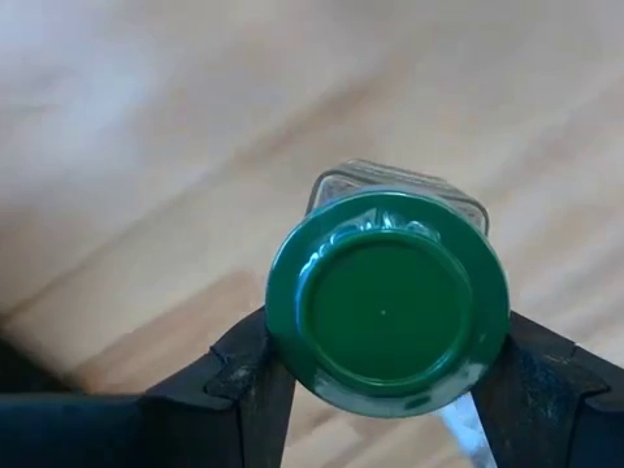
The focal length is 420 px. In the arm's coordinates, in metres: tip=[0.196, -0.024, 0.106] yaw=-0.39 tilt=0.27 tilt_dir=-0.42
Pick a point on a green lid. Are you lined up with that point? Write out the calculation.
Green lid: pixel (385, 302)
Where the gripper would land: (374, 310)
Error right in the picture ≈ -0.009 m (measured parallel to the ground, though from here the point appears right of the landing spot)
Error up in the picture ≈ 0.019 m
Picture right, in the arm's axes = (cos(yaw), sin(yaw)) = (cos(-0.39), sin(-0.39)) = (0.925, -0.380)
Picture up, in the arm's axes = (-sin(yaw), cos(yaw)) = (0.380, 0.925)
Move = error right * picture right + error up * picture up = -0.009 * (0.925, -0.380) + 0.019 * (0.380, 0.925) = (-0.001, 0.021) m
Goal = tip + move = (0.196, -0.024) + (-0.001, 0.021) = (0.195, -0.003) m
Distance to move = sqrt((-0.001)^2 + 0.021^2) = 0.021 m
Lined up (within 0.02 m)? 0.021 >= 0.02, so no
